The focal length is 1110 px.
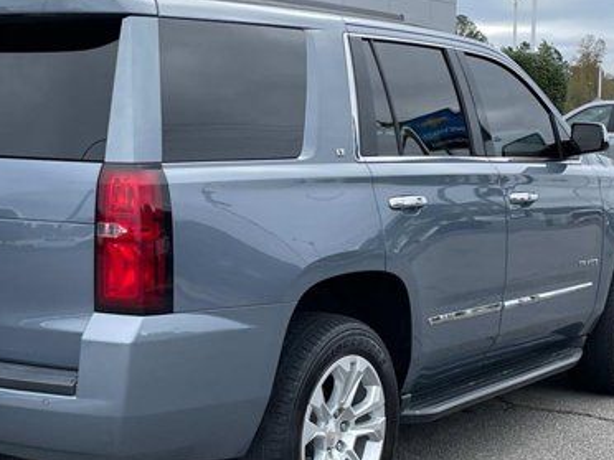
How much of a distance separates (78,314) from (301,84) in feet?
3.94

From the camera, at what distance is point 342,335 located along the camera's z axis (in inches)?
150

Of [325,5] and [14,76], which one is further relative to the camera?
[325,5]

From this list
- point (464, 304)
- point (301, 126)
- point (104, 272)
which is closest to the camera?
point (104, 272)

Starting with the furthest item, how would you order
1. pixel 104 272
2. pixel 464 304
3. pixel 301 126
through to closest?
pixel 464 304 → pixel 301 126 → pixel 104 272

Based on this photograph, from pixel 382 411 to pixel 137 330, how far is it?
1.28m

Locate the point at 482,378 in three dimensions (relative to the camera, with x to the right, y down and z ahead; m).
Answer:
(0.78, 0.66, 4.94)

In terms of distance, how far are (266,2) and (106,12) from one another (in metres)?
0.84

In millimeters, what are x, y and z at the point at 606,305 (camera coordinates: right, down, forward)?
(1568, 400, 5903)

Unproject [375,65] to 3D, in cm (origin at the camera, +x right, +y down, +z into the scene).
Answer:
(26, -63, 428)

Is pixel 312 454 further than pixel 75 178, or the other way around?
pixel 312 454

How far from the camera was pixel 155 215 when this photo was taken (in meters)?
3.18

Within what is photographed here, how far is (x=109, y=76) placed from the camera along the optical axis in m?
3.29

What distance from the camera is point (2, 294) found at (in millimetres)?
3274

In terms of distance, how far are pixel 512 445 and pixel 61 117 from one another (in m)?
2.87

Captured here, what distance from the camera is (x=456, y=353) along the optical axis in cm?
459

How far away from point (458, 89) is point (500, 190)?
0.47 meters

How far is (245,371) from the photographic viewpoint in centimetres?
343

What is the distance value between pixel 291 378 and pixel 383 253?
0.62 m

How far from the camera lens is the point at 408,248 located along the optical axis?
4.12 m

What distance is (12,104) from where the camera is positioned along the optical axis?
3.38m

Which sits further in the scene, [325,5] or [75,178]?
[325,5]

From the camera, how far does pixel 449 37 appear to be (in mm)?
4936
